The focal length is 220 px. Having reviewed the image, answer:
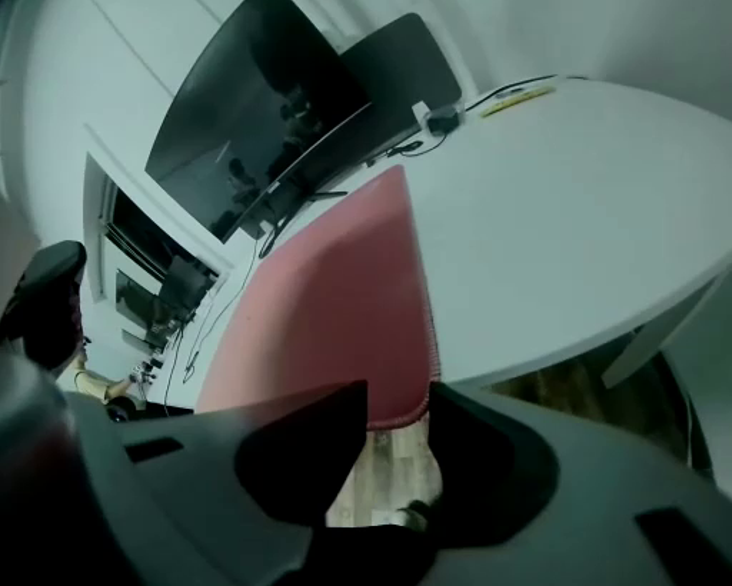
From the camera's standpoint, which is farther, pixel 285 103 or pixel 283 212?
pixel 283 212

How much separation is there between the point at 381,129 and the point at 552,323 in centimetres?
57.6

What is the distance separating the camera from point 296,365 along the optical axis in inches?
7.45

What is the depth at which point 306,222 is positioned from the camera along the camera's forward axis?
49.7cm

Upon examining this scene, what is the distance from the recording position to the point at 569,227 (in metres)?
0.103

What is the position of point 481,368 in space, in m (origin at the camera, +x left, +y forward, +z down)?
(-0.062, 0.105, 0.042)

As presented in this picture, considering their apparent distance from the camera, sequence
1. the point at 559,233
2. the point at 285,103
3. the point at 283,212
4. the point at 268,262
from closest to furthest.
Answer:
the point at 559,233, the point at 285,103, the point at 268,262, the point at 283,212

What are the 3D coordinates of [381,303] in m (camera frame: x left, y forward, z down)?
(-0.011, 0.165, 0.008)

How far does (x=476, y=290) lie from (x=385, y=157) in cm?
43.3

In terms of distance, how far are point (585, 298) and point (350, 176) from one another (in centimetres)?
54.3

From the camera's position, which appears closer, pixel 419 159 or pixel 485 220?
pixel 485 220

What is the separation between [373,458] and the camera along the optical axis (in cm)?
83.9

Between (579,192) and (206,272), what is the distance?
1.321 m

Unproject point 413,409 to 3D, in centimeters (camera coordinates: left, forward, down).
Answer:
(-2.8, 12.2, 7.2)

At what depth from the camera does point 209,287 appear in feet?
2.828

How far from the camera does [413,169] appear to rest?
0.302m

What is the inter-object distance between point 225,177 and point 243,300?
0.331 m

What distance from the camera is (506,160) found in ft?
0.583

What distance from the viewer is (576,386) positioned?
0.504 metres

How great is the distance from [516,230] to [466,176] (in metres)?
0.114

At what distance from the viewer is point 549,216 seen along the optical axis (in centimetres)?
11.8

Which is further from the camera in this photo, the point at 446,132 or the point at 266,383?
the point at 446,132

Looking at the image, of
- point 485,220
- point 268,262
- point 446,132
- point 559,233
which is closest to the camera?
point 559,233
